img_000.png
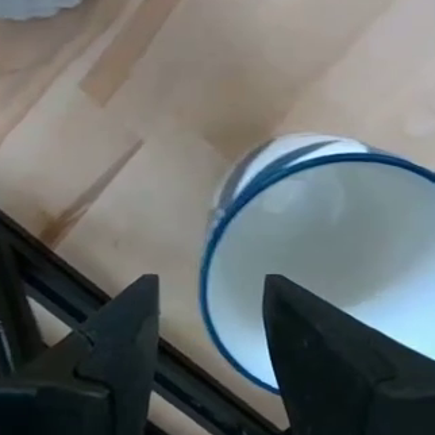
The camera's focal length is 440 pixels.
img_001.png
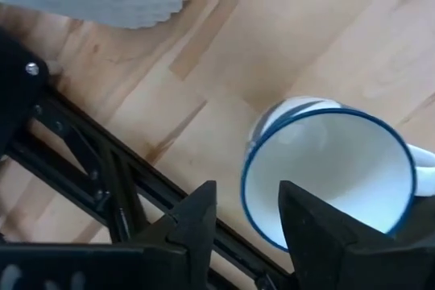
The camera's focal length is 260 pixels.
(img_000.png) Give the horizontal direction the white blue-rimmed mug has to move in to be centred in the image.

Left.

